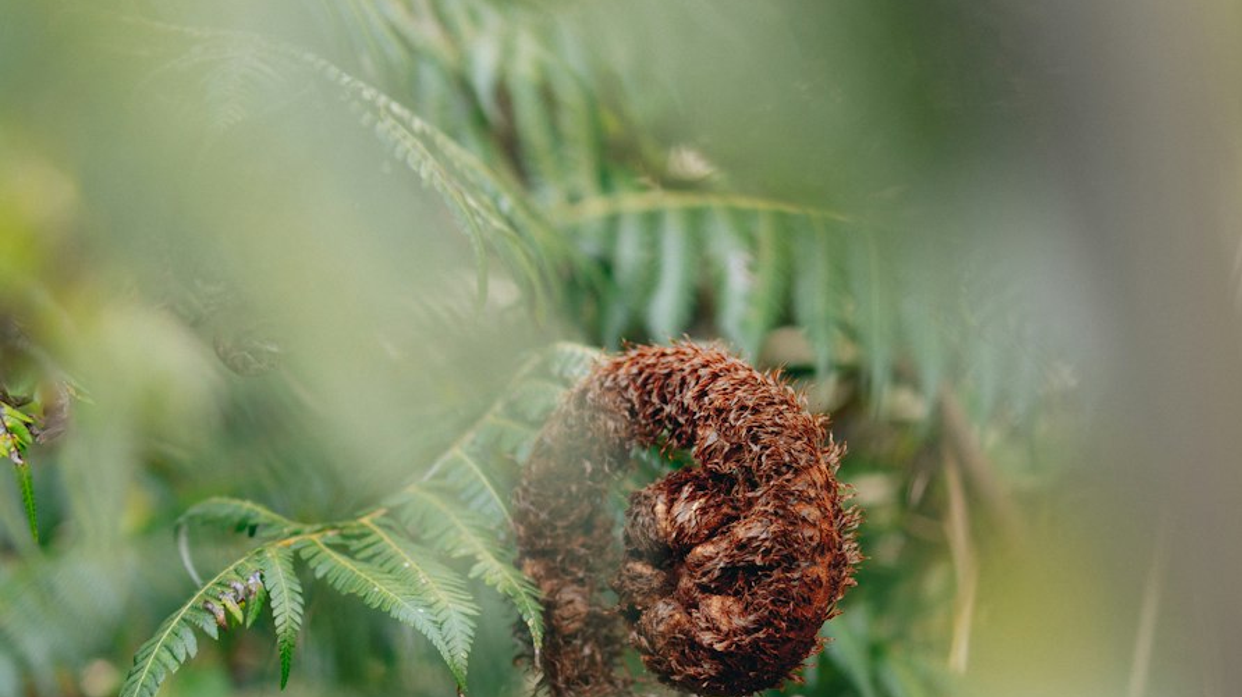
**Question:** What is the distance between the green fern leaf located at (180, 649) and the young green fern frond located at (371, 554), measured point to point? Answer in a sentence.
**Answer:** Going straight from the green fern leaf located at (180, 649) to the young green fern frond located at (371, 554) covers 0.058 meters.

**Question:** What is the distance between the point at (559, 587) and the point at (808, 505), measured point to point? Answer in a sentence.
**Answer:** Going straight from the point at (559, 587) to the point at (808, 505) covers 0.080 meters.

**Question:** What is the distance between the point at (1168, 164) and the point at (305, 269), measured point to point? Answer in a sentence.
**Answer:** Going straight from the point at (1168, 164) to the point at (305, 269) covers 0.156 meters.

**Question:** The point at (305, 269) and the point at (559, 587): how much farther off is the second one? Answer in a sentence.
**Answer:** The front-to-back separation from the point at (305, 269) back to the point at (559, 587) is 0.148 meters.

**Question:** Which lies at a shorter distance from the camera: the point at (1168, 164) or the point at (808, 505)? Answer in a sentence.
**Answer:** In this photo, of the point at (1168, 164) and the point at (808, 505), the one closer to the camera is the point at (1168, 164).

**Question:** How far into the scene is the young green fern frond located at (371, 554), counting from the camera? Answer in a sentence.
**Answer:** The camera's distance to the young green fern frond located at (371, 554) comes out to 0.459 meters.

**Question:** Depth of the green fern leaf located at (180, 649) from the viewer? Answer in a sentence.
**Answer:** In camera coordinates, the green fern leaf located at (180, 649) has a depth of 0.420 meters.

